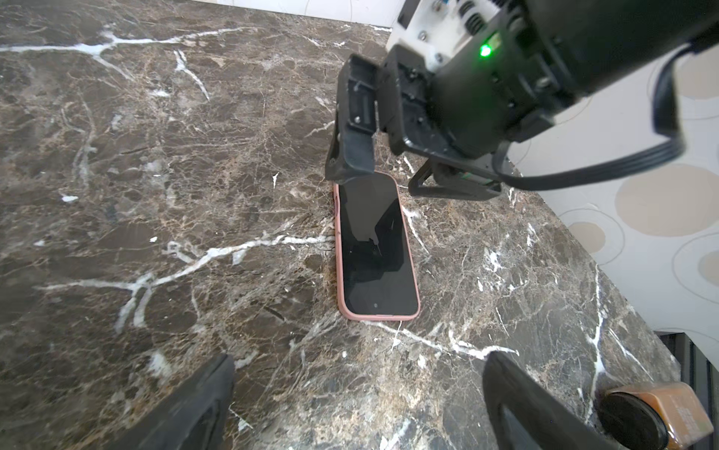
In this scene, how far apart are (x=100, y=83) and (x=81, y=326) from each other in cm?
19.3

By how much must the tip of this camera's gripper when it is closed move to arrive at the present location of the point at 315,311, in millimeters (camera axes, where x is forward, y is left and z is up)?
(100, 31, -11)

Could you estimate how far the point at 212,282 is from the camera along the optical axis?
0.580 ft

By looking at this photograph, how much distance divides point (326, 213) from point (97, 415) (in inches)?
7.25

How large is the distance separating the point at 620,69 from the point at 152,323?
0.258m

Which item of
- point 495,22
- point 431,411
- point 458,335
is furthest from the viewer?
point 458,335

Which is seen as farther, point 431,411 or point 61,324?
point 431,411

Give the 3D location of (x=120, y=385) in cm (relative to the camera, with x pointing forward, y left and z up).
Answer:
(13.7, 12.9, -8.2)

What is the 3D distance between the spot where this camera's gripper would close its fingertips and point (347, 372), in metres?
0.101

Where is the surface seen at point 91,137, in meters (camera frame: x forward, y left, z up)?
(0.191, 0.201, 0.062)

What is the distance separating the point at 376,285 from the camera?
0.219 meters

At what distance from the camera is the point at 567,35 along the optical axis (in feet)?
0.315

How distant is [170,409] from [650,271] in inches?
24.60

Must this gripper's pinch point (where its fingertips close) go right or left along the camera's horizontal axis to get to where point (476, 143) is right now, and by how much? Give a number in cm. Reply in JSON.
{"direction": "right", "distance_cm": 6.7}

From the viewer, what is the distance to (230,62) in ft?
0.940

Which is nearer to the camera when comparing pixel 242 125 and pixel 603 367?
pixel 242 125

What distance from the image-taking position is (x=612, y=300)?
0.360 meters

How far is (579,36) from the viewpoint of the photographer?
0.309 feet

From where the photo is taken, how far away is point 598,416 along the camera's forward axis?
25.3cm

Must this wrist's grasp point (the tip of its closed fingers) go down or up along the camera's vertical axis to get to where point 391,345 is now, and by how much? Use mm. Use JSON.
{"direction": "down", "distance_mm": 41}

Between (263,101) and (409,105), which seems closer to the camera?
(409,105)

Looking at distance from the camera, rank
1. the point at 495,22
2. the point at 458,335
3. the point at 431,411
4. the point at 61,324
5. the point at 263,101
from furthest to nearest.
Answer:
the point at 263,101, the point at 458,335, the point at 431,411, the point at 61,324, the point at 495,22

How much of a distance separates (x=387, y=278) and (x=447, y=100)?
0.143 metres

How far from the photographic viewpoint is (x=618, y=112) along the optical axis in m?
0.381

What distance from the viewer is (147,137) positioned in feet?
0.683

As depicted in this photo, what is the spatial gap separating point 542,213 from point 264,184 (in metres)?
0.415

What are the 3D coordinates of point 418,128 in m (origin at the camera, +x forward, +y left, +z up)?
(0.139, -0.034, 0.050)
